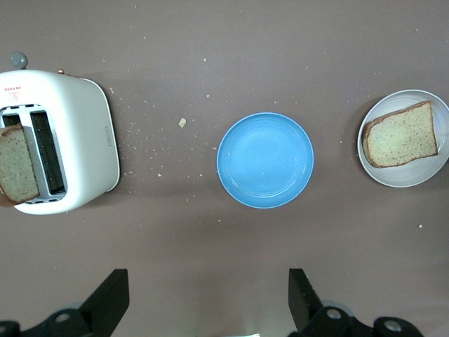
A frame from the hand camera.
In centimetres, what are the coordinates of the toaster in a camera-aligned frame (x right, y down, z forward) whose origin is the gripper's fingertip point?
[-23.5, -15.3, 23.5]
